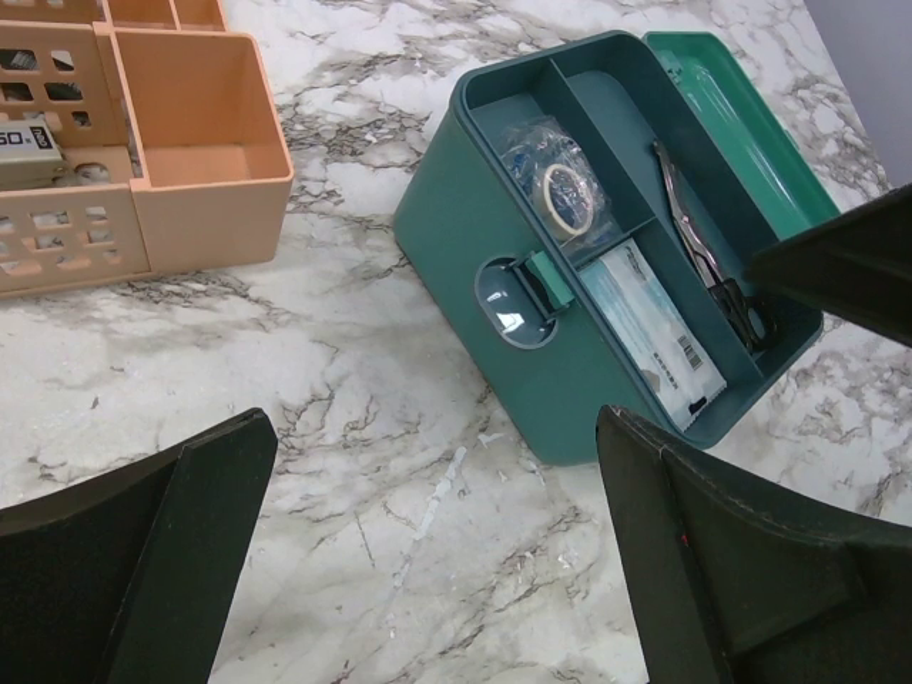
With respect to the fingers, the small labelled box at [29, 143] is located on the left.
Projected onto the approach axis, the distance from the fingertips to the small labelled box at [29, 143] comes to 16.5cm.
